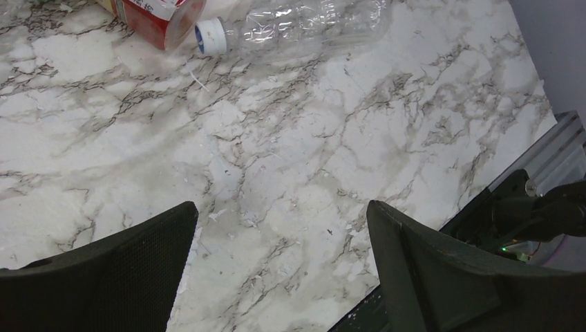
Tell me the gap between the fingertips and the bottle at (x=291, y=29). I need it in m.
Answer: The straight-line distance between the gripper tips and the bottle at (x=291, y=29) is 0.267 m.
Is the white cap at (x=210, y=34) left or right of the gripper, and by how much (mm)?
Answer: To be in line with the white cap at (x=210, y=34), the fingertips should slide 66 mm left.
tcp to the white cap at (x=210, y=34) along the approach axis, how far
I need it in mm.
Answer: In the gripper's forward direction, the gap from the tips to the white cap at (x=210, y=34) measures 178 mm.
